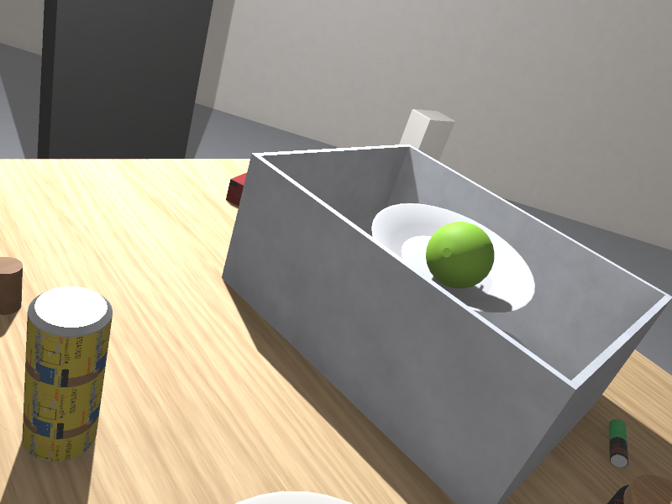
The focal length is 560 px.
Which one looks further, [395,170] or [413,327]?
[395,170]

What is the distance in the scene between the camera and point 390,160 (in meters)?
0.81

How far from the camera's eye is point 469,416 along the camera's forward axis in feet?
1.59

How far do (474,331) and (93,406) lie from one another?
0.30 m

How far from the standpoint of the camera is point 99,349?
0.39m

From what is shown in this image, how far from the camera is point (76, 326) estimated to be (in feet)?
1.21

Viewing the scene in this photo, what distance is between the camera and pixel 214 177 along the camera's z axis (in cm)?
93.8

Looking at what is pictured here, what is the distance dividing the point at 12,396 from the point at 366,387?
0.32 meters

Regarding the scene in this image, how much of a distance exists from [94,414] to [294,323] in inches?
9.54

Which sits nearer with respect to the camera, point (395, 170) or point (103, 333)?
point (103, 333)

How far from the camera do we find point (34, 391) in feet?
1.28

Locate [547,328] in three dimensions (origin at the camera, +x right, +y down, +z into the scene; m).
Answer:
(0.276, 0.099, 0.731)

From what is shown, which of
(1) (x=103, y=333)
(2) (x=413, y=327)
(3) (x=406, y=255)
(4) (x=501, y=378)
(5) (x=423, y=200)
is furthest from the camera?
(5) (x=423, y=200)

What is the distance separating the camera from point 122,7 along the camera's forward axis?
1957 mm

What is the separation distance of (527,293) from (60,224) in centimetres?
56.5

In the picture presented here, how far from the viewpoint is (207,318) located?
2.052 ft

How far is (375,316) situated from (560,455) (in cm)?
27.0

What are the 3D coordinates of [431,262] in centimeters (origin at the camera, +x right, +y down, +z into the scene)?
(10.2, 1.1, 59.6)

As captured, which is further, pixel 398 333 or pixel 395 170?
pixel 395 170

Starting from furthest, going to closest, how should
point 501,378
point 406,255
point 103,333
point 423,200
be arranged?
point 423,200, point 406,255, point 501,378, point 103,333

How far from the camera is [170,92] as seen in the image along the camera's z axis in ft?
7.36

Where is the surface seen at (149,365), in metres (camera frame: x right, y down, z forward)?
(-0.180, 0.110, 0.540)

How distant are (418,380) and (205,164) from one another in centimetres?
61.2
